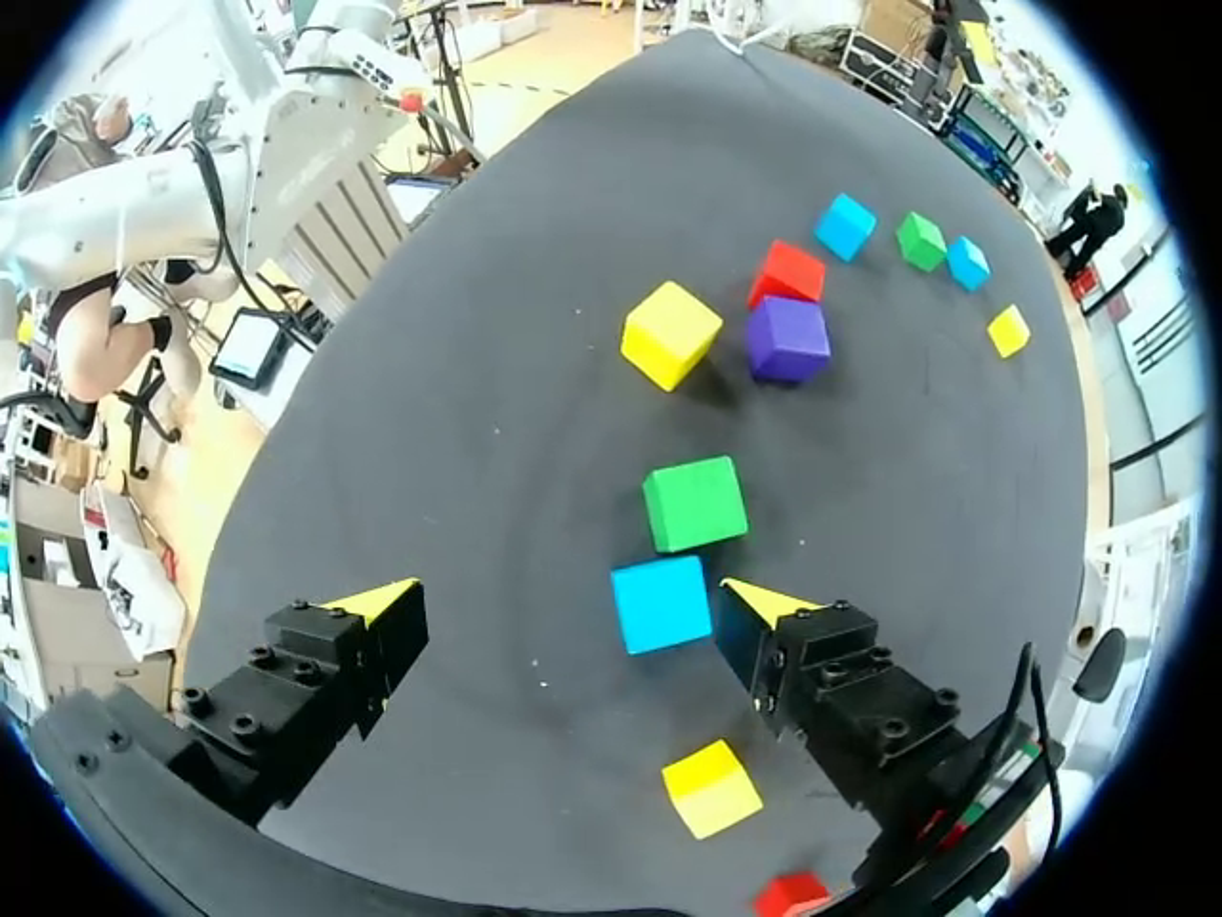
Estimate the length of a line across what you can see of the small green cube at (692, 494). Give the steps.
Real size ≈ 2.9 cm
Endpoints: (685, 464), (704, 544)
Size in the image = sqrt((704 - 685)^2 + (544 - 464)^2) = 82 px
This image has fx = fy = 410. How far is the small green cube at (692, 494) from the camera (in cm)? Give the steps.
Distance from the camera = focal length * real size / size in the image = 410 * 2.9 / 82 = 14.5 cm
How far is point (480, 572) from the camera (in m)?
0.162
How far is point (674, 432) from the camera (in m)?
0.177
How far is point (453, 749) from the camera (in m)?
0.137
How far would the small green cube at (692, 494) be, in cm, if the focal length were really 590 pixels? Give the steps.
Distance from the camera = focal length * real size / size in the image = 590 * 2.9 / 82 = 20.9 cm
